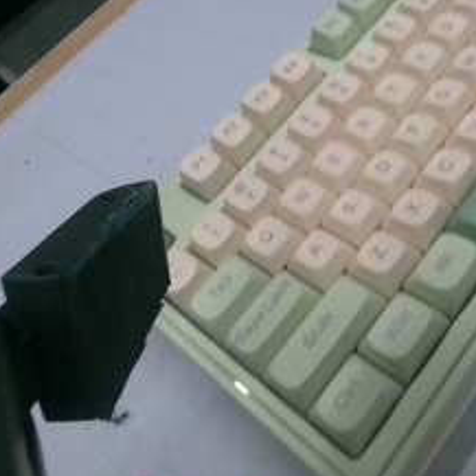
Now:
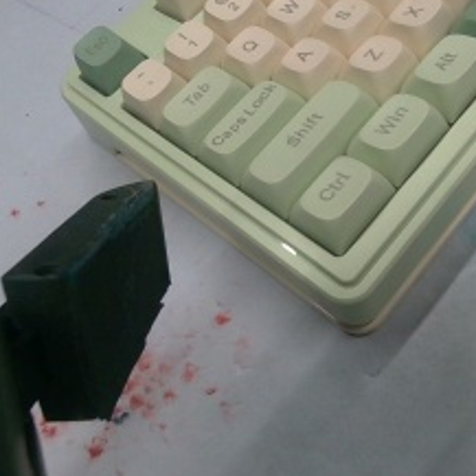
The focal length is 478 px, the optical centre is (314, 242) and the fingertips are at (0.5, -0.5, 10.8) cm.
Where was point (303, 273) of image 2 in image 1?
[323, 474]
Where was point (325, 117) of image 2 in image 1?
[337, 318]
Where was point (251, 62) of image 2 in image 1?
[267, 254]
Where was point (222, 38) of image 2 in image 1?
[243, 226]
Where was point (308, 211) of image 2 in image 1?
[324, 419]
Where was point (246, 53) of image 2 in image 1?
[263, 244]
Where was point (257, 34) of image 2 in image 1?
[273, 224]
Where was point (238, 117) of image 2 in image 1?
[258, 312]
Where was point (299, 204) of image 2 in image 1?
[316, 409]
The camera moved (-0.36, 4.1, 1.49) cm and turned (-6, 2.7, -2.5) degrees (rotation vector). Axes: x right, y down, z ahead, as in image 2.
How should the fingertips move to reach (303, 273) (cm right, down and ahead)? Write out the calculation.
Same point in image 1: (323, 474)
Lens distortion: small
Without the rotation = (323, 474) rotated by (6, -2.7, 2.5) degrees = (292, 415)
Disparity in y = 415 - 273 = 142 px
Pixels from centre = 415 - 242 = 173 px
Depth = (focal length * move down - pixels from centre * move ahead) / disparity = (478 * 4.1 - 173 * 1.49) / 142 = (1959.8 - 257.77) / 142 = 1702.03 / 142 = 12.0 cm
Right of the camera = (x - centre x) * depth / focal length = (303 - 314) * 12.0 / 478 = -0.3 cm
Down from the camera = (y - centre y) * depth / focal length = (273 - 242) * 12.0 / 478 = 0.8 cm
Offset = (right, down, depth) - fingertips = (-0.3, 0.8, 12.0) - (0.5, -0.5, 10.8) = (-0.8, 1.3, 1.2) cm
If I closed now, would that point be between the fingertips? maybe
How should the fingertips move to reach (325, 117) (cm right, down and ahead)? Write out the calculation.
Same point in image 1: (337, 318)
Lens distortion: small
Without the rotation = (337, 318) rotated by (6, -2.7, 2.5) degrees = (312, 268)
Disparity in y = 268 - 117 = 151 px
Pixels from centre = 268 - 242 = 26 px
Depth = (focal length * move down - pixels from centre * move ahead) / disparity = (478 * 4.1 - 26 * 1.49) / 151 = (1959.8 - 38.74) / 151 = 1921.06 / 151 = 12.7 cm
Right of the camera = (x - centre x) * depth / focal length = (325 - 314) * 12.7 / 478 = 0.3 cm
Down from the camera = (y - centre y) * depth / focal length = (117 - 242) * 12.7 / 478 = -3.3 cm
Offset = (right, down, depth) - fingertips = (0.3, -3.3, 12.7) - (0.5, -0.5, 10.8) = (-0.2, -2.8, 1.9) cm
If I closed now, would that point be between the fingertips? no
